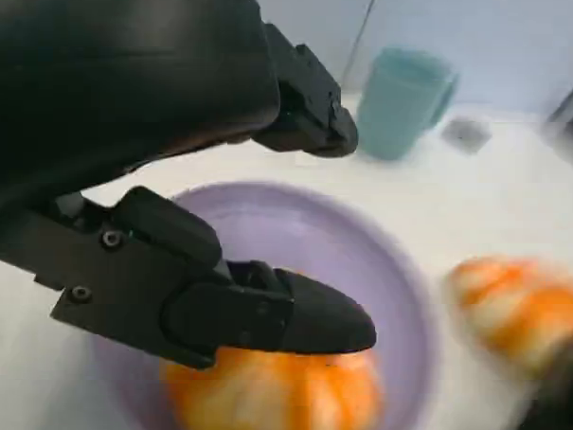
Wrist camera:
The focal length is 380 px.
**Question:** the plate at (355, 261) or the bread at (271, 398) nearer to camera
**Answer:** The bread

**Question:** Depth of the surface at (231, 154) from the viewer?
**Answer:** Approx. 13.8 inches

**Question:** Camera-to-surface at (264, 406) range?
**Answer:** Approx. 6.1 inches

